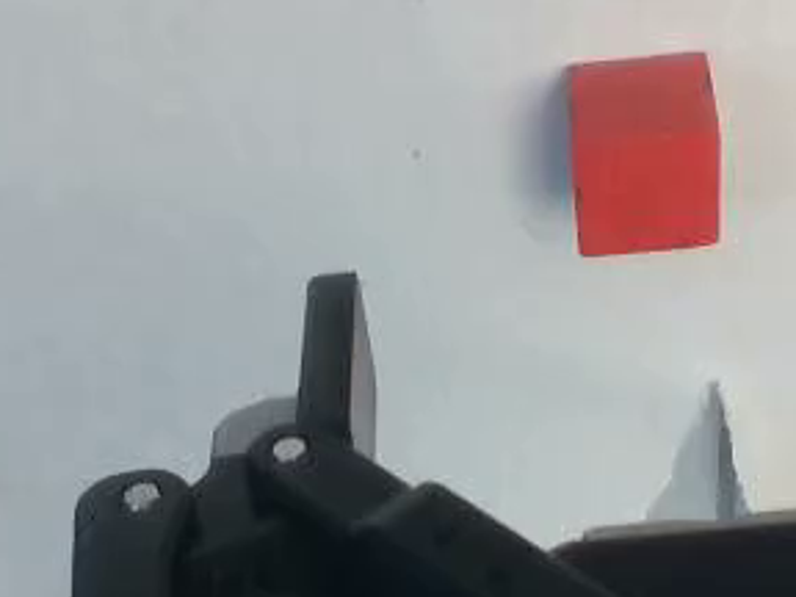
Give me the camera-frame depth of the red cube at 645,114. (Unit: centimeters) About 56.6 centimeters
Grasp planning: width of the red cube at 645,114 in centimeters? About 4.8 centimeters
